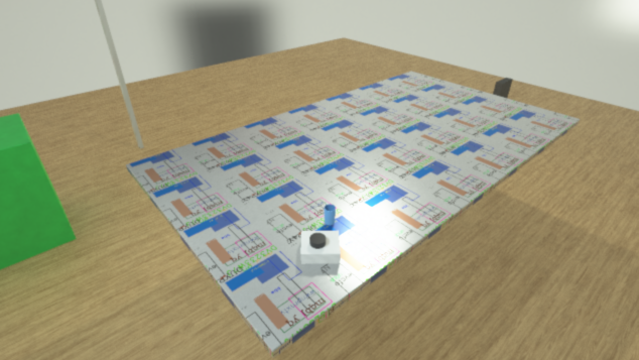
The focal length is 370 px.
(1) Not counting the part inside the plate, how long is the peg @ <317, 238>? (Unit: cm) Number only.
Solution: 1.9
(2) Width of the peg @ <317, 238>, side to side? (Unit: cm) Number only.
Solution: 4.7
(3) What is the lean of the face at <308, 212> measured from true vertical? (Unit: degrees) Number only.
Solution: 90
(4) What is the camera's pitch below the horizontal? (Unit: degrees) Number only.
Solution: 34
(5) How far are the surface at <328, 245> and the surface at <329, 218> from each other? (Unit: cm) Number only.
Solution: 12.9
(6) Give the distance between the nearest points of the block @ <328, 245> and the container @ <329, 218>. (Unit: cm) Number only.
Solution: 6.6
